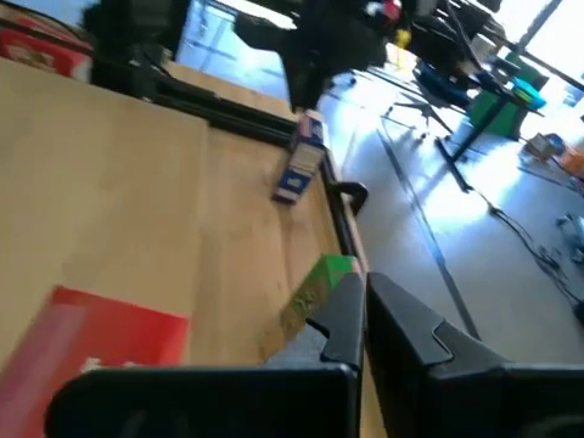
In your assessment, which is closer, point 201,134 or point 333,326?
point 333,326

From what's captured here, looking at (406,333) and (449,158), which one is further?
(449,158)

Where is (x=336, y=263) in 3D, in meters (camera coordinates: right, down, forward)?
(0.047, 0.046, 0.404)

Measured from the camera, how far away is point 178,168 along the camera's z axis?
14.69 inches

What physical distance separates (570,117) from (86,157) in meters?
5.920

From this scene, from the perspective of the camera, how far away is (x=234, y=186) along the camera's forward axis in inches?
24.68

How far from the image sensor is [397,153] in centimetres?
324.6

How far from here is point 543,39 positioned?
4.051 metres

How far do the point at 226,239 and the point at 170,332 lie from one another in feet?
1.371

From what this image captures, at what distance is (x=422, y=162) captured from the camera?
10.938 ft

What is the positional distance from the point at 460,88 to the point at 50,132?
3.858m

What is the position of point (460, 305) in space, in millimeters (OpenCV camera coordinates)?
(939, 484, 2109)

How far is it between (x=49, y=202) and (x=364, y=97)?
12.448 ft

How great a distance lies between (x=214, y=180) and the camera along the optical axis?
0.619m

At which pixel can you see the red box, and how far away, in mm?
(95, 353), 113 mm

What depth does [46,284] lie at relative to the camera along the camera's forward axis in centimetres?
25.2

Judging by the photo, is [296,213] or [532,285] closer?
[296,213]

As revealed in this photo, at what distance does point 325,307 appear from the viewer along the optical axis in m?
0.080
